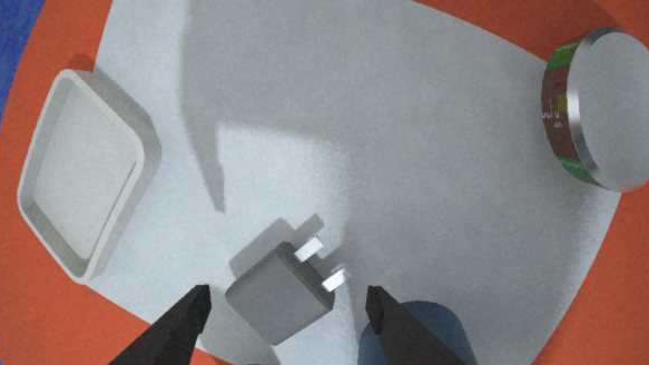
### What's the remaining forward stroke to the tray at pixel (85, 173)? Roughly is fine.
7 cm

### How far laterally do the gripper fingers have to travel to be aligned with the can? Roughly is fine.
14 cm right

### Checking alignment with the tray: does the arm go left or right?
left

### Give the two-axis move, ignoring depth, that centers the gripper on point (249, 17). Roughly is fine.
2 cm left, 14 cm up

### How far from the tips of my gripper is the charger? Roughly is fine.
2 cm

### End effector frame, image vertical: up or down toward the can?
up

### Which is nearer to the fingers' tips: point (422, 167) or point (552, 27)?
point (422, 167)

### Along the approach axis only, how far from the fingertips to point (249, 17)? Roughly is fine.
5 cm

